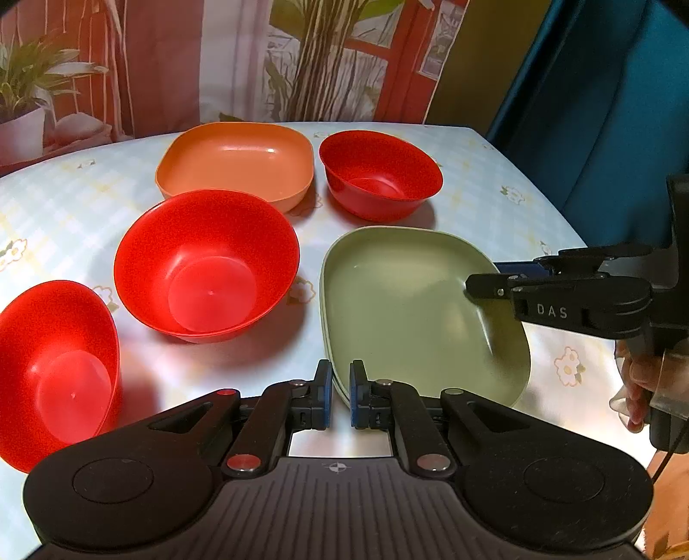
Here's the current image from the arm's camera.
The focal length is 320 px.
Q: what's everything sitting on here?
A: A table covered with a pale cloth that has a flower print.
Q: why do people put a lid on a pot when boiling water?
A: It keeps the heat in so the water boils faster.
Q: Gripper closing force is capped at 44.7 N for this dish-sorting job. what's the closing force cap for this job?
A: The closing force is capped at 44.7 N.
Q: Which sits in front relative to the camera, the green plate @ <413, 309> or the orange plate @ <235, 159>?
A: the green plate
Q: Point <393, 246> is how far from the camera, in centimeters?
A: 23.6 cm
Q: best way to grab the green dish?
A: Pinch it gently by the rim.
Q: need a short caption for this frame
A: Two black grippers work around a green dish, with red bowls and an orange dish nearby.
Q: For this image, is point <342, 146> less than 40 cm away from the camera? Write 1 for yes and 0 for no.
A: 1
Q: Determine whether point <488, 44> is positioned at a distance of less than 20 cm from the camera. Write 1 for yes and 0 for no.
A: 0
